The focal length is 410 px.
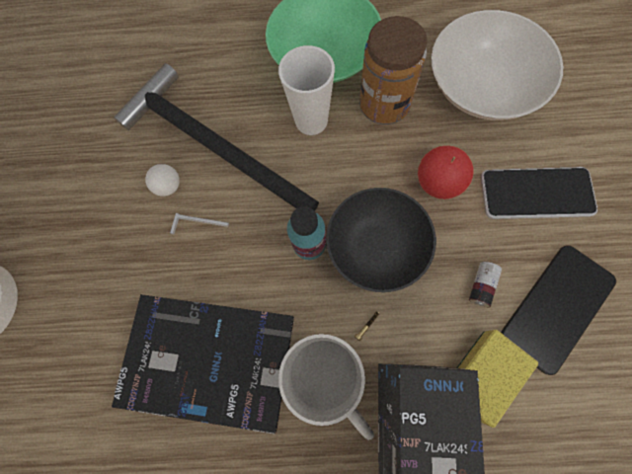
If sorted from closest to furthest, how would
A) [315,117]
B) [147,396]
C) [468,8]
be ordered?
1. [147,396]
2. [315,117]
3. [468,8]

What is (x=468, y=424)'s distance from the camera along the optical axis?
0.322 metres

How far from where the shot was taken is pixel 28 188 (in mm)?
581

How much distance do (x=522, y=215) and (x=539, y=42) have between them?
249 mm

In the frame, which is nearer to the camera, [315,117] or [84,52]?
[315,117]

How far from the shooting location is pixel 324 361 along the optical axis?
0.494 m

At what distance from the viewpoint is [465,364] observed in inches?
18.30

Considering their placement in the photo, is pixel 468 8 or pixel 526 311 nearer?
pixel 526 311

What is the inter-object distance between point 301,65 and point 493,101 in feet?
0.920

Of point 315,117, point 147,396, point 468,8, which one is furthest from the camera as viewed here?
point 468,8

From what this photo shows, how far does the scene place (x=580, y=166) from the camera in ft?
1.821

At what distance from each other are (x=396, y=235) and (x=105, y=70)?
51.1 centimetres

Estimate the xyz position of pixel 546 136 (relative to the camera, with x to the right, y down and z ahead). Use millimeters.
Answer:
(321, -140, 569)

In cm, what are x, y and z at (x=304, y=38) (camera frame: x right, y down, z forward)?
(-1.7, -30.6, 62.8)

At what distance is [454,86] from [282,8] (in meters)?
0.277

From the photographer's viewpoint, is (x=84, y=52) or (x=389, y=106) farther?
(x=84, y=52)

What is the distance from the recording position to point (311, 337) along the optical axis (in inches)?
16.28

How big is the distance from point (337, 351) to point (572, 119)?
45.9 centimetres

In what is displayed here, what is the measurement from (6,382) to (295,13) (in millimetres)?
638

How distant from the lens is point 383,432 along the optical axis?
0.424 m

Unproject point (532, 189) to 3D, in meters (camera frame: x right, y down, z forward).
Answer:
(0.287, -0.063, 0.540)

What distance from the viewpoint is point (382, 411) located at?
437mm

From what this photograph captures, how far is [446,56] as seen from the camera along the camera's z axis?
0.589 meters
